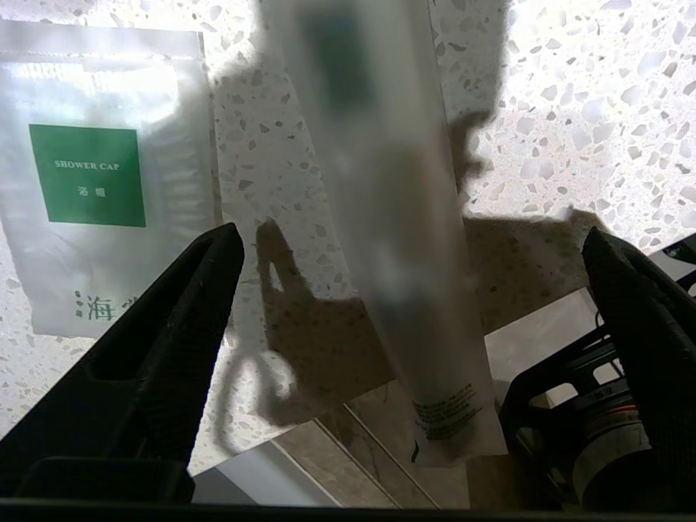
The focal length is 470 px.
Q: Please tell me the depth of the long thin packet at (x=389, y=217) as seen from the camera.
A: Approx. 140 millimetres.
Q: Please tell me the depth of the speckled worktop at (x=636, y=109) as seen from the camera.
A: Approx. 122 millimetres.
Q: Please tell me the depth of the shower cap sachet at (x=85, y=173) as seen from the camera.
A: Approx. 142 millimetres.
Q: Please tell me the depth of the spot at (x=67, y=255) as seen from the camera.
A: Approx. 151 millimetres.
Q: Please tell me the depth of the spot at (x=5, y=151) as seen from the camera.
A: Approx. 142 millimetres.
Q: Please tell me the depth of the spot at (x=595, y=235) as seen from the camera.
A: Approx. 128 millimetres.
